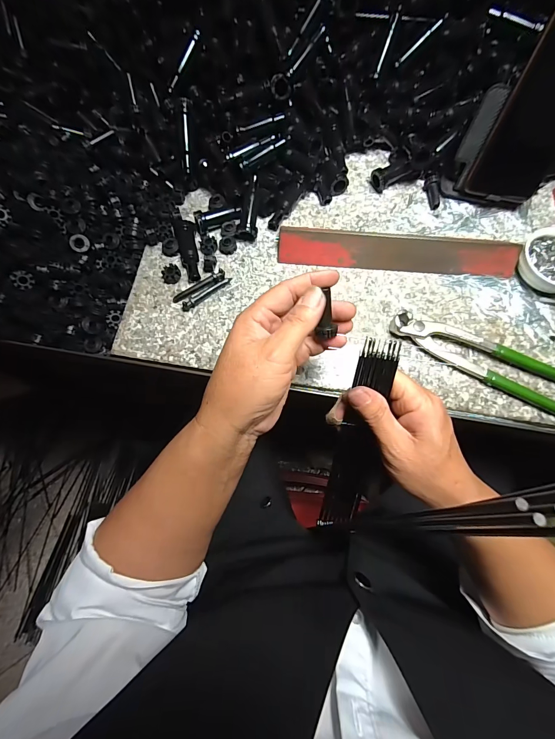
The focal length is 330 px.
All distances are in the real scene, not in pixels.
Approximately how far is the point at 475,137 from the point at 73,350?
492mm

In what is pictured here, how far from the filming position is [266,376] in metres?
0.208

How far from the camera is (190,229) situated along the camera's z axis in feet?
1.214

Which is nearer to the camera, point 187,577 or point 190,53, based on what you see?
point 187,577

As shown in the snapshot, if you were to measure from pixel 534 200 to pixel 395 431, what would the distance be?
385 mm

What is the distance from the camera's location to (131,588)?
0.238 meters

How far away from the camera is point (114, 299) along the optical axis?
36.0cm

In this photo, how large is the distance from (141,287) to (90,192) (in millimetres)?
109

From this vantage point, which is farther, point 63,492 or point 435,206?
point 63,492

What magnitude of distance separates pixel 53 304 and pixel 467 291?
1.481ft

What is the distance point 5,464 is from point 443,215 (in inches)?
55.29

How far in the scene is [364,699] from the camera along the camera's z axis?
0.191m

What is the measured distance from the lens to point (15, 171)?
338 millimetres

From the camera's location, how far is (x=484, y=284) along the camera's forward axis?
371 millimetres

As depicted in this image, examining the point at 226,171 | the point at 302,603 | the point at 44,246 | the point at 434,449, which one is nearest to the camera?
the point at 302,603

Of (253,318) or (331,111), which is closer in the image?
(253,318)

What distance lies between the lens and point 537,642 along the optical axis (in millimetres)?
250

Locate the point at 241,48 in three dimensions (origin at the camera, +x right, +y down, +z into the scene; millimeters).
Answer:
(-41, -370, 381)

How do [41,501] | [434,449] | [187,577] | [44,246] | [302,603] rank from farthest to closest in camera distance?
[41,501] > [44,246] > [187,577] > [434,449] > [302,603]

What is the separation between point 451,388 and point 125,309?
349mm

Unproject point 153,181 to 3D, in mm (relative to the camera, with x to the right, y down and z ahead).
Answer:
(-144, -218, 384)

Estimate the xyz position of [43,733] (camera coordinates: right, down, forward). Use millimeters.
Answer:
(-117, 182, 165)

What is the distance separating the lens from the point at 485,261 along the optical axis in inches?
14.60
